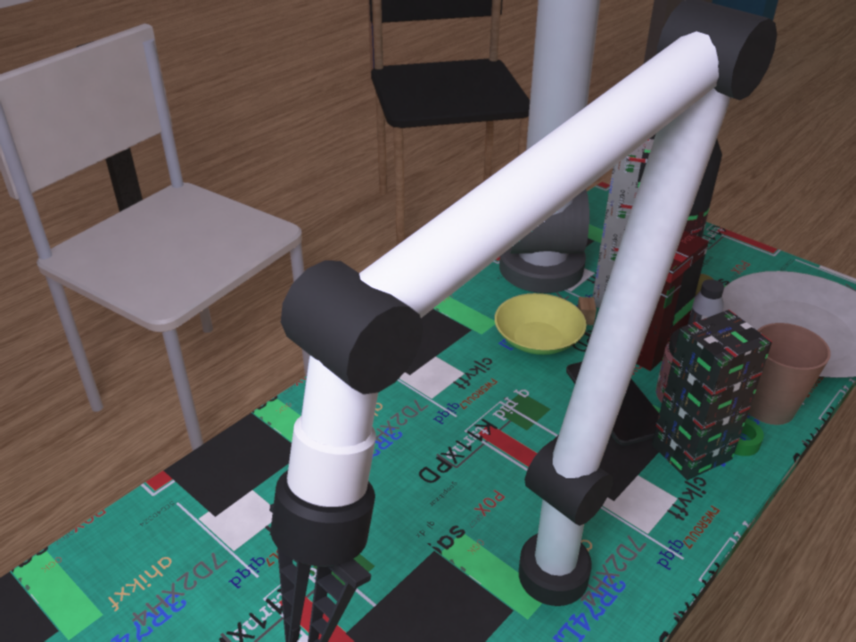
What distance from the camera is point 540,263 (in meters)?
1.291

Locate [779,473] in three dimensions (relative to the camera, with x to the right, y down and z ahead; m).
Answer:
(0.430, 0.186, 1.005)

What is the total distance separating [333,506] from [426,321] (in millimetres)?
743

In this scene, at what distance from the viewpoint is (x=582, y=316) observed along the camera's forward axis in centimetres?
119.2

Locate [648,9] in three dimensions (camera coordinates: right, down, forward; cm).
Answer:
(121.9, -172.1, 454.3)

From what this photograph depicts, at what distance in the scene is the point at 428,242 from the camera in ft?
1.601

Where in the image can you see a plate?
[801, 308]

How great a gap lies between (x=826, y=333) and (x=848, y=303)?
0.080m

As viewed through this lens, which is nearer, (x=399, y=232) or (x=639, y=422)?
(x=639, y=422)

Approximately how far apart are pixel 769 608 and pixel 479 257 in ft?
4.735

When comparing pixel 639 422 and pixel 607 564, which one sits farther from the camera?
pixel 639 422

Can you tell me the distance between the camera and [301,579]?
56.8 cm

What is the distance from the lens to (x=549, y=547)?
2.717 feet

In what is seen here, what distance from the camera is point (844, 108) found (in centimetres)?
351.5

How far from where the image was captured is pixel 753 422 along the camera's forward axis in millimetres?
1047

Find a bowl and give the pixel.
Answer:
[539, 323]

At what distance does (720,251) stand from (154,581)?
101.7 centimetres

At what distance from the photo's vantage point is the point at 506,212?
50.3 cm

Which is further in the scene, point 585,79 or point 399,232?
point 399,232
